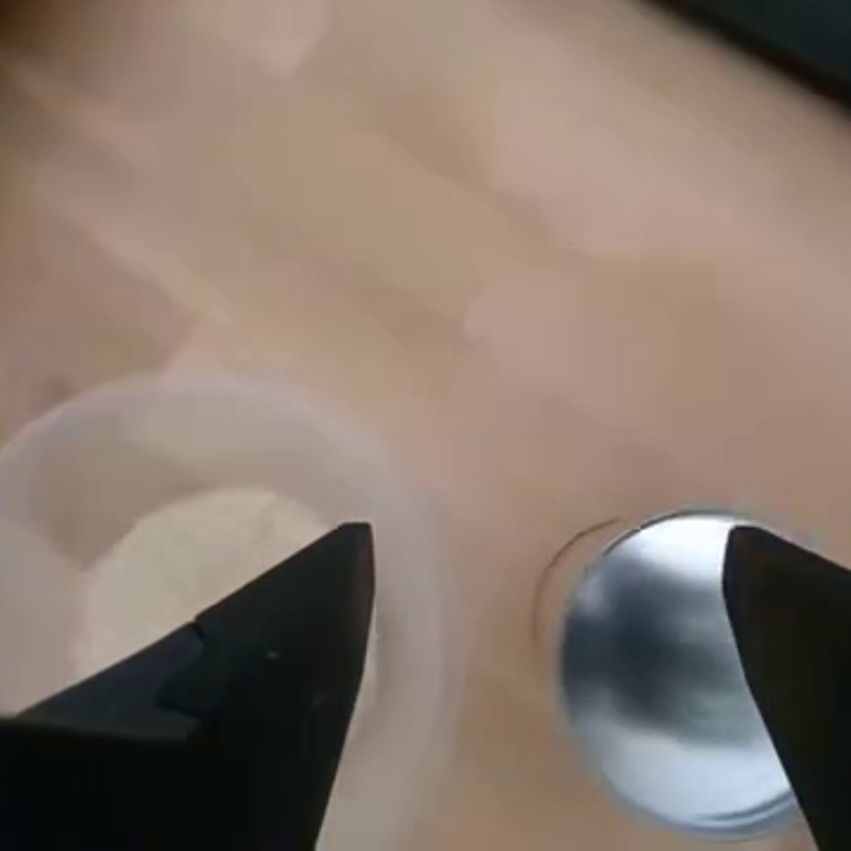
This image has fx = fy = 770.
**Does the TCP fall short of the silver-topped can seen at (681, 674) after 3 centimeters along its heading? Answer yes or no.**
Yes.

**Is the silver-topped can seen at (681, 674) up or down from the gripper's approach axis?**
Down.

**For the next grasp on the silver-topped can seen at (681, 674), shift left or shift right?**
right

